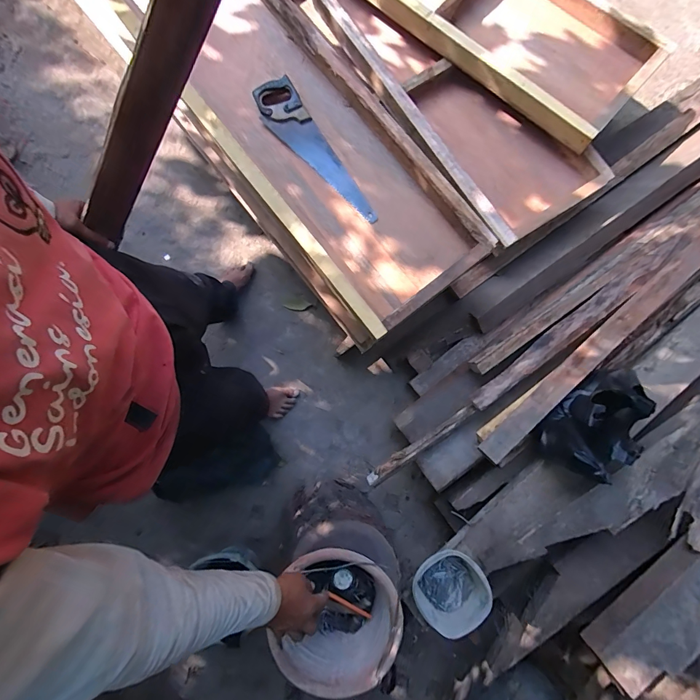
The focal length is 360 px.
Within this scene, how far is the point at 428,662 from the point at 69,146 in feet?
7.206

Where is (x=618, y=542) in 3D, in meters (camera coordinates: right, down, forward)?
(0.744, 0.534, 1.006)

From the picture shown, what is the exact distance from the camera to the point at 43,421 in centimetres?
26.2

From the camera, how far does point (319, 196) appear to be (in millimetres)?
1022

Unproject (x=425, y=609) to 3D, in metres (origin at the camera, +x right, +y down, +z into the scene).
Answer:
(0.187, 0.642, 0.899)

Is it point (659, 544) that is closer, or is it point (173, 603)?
point (173, 603)

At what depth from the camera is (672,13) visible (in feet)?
4.344

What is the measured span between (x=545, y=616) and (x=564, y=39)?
171.6 cm

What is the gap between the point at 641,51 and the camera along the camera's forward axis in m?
1.083

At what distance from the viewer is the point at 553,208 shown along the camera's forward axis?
1.112 metres

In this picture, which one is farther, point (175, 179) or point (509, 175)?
point (175, 179)

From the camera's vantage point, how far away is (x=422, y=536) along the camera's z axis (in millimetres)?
1170

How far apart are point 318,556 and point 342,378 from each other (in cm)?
62.8

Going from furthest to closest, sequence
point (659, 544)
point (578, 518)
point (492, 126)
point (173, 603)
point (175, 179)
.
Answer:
point (175, 179) > point (492, 126) > point (659, 544) > point (578, 518) > point (173, 603)

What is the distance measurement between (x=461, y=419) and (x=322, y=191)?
764 millimetres

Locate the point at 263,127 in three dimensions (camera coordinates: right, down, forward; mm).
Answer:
(-247, -638, 1038)

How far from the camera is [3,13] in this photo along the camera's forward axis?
138.3cm

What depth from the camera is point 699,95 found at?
3.979 feet

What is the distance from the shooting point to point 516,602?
103.8 cm

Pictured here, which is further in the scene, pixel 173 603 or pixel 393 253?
pixel 393 253

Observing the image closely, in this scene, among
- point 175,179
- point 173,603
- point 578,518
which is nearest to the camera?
point 173,603

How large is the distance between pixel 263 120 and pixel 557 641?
1797 mm

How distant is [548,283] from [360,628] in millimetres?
1085
